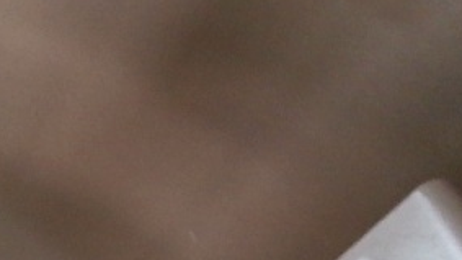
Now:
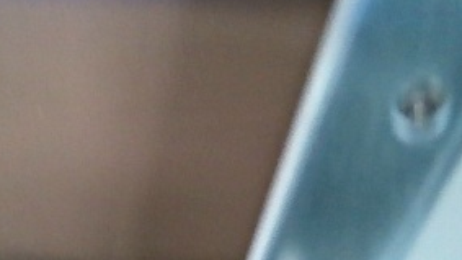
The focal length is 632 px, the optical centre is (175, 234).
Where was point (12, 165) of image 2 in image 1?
[81, 95]
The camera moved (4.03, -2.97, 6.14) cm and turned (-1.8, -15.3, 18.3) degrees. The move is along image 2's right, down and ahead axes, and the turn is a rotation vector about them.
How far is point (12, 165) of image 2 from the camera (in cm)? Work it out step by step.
Match in image 1: (81, 95)
Lens distortion: small
With the camera's turn undone = (81, 95) rotated by (1.8, 15.3, -18.3) degrees = (206, 86)
Parallax in x = 206 − 12 = 194 px
Pixels from centre = 206 − 175 = 31 px
Depth = (focal length × move right − pixels from centre × move ahead) / parallax = (632 × 4.03 − 31 × 6.14) / 194 = (2546.96 − 190.34) / 194 = 2356.62 / 194 = 12.1 cm
